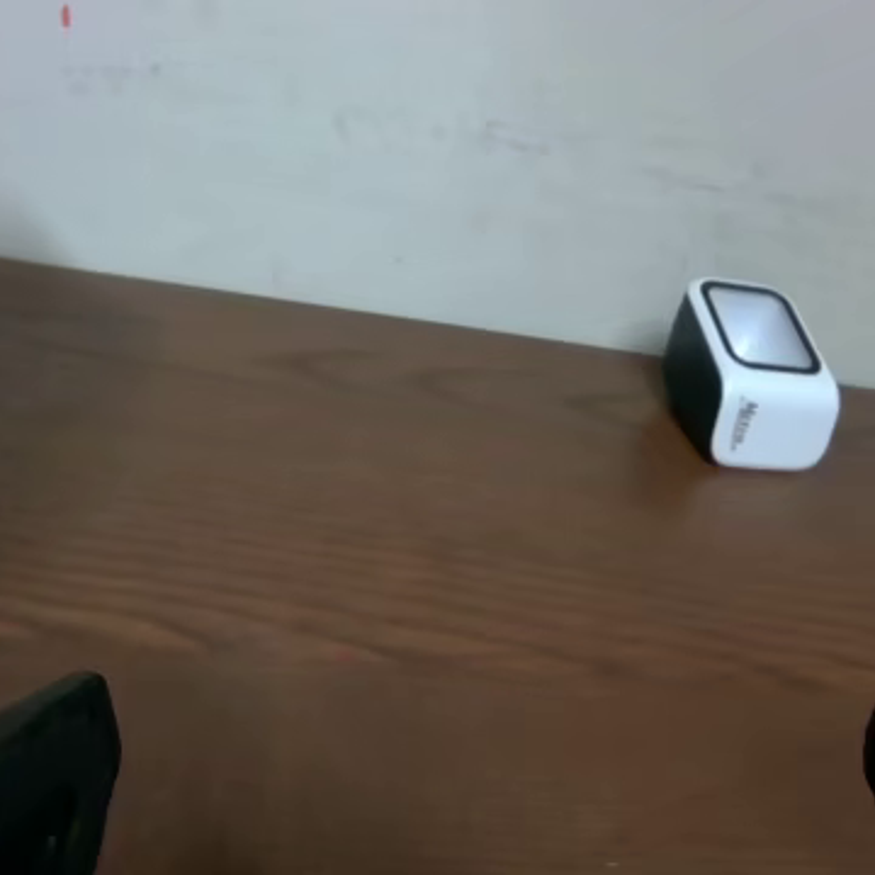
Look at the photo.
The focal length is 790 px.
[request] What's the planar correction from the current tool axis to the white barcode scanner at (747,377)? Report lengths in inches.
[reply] Shift 6.2 inches right and 4.2 inches down.
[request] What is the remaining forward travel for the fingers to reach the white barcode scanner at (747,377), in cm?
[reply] Something like 38.3 centimetres.
